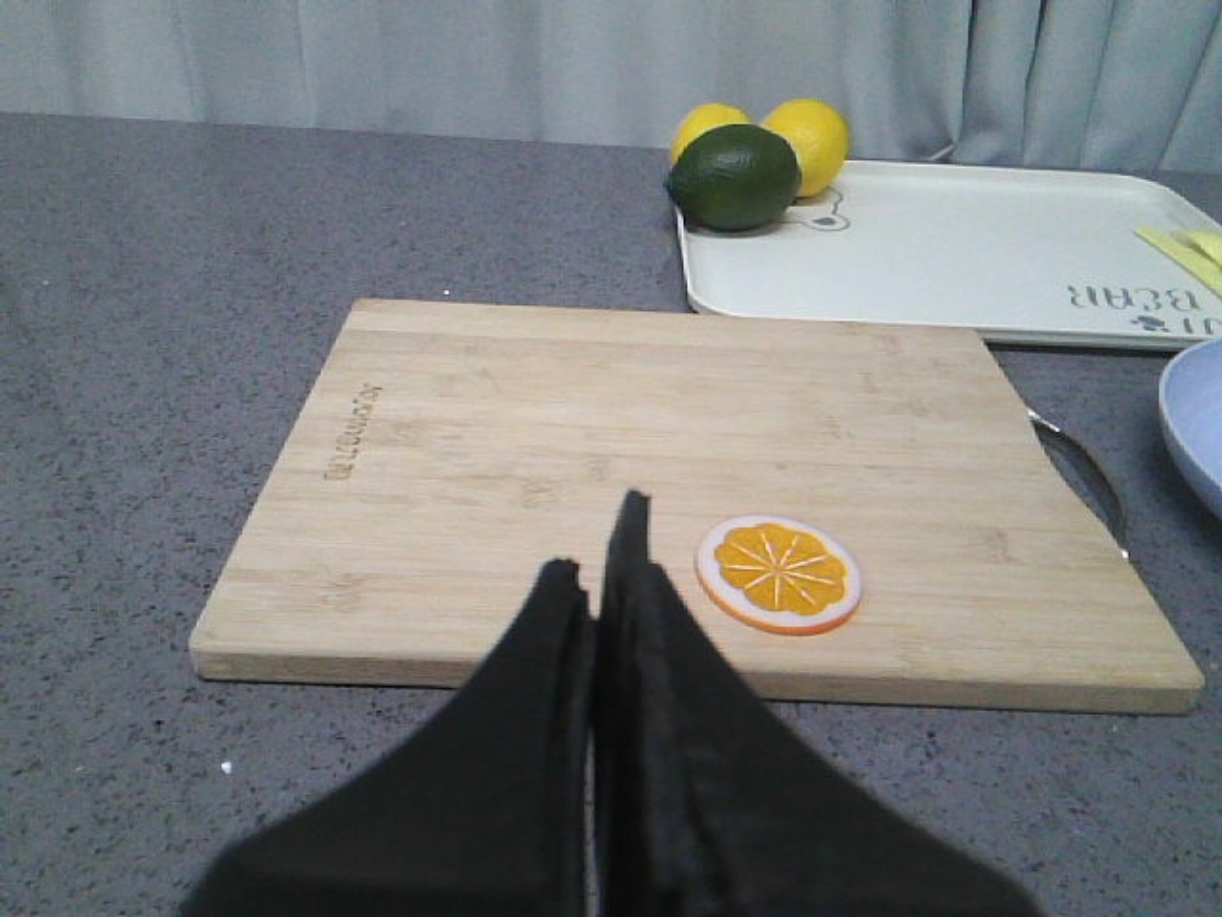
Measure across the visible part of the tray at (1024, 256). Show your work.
Actual size ≈ 32.2 cm
Edges: (681, 237), (1175, 264)
Apparent size = √((1175 - 681)² + (264 - 237)²) = 495 px
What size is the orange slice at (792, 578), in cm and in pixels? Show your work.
Actual size ≈ 5.7 cm
Edges: (698, 555), (859, 595)
Apparent size = √((859 - 698)² + (595 - 555)²) = 166 px
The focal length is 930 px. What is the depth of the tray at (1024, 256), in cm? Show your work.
Distance = focal length × actual size / apparent size = 930 × 32.2 / 495 = 60.5 cm
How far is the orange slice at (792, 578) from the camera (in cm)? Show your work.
Distance = focal length × actual size / apparent size = 930 × 5.7 / 166 = 31.9 cm
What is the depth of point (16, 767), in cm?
27.5
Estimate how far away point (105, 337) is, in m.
0.478
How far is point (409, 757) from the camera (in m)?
0.074
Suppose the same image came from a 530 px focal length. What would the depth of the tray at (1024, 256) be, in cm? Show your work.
Distance = focal length × actual size / apparent size = 530 × 32.2 / 495 = 34.5 cm
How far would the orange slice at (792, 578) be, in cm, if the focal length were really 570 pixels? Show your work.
Distance = focal length × actual size / apparent size = 570 × 5.7 / 166 = 19.6 cm
